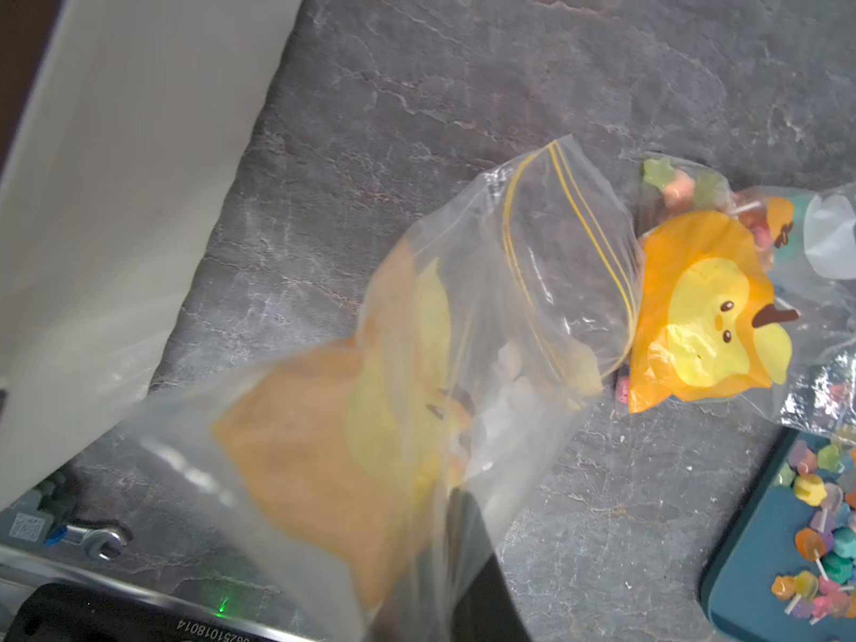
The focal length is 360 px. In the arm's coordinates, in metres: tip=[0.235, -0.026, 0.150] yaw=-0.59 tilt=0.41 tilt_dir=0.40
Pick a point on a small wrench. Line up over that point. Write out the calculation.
Small wrench: at (99, 542)
Going straight down, the gripper lands at: (395, 365)
Error right in the image ≈ -0.175 m
Error up in the image ≈ -0.089 m
Image right, in the arm's axes = (cos(yaw), sin(yaw)) = (cos(-0.59), sin(-0.59)) = (0.831, -0.556)
Image up, in the arm's axes = (-sin(yaw), cos(yaw)) = (0.556, 0.831)
Move = error right × image right + error up × image up = -0.175 × (0.831, -0.556) + (-0.089) × (0.556, 0.831) = (-0.195, 0.023) m
New position = tip + move = (0.235, -0.026) + (-0.195, 0.023) = (0.040, -0.003) m
Distance to move = √((-0.195)² + 0.023²) = 0.196 m
Lined up already (within 0.02 m)? 0.196 ≥ 0.02, so no
